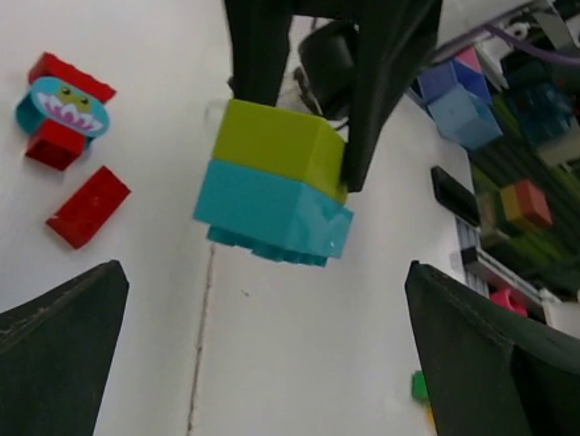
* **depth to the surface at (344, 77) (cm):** 49.7
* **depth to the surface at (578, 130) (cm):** 426.0
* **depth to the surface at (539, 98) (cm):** 424.0
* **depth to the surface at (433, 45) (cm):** 20.4
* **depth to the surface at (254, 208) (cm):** 14.9
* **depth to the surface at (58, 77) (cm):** 40.0
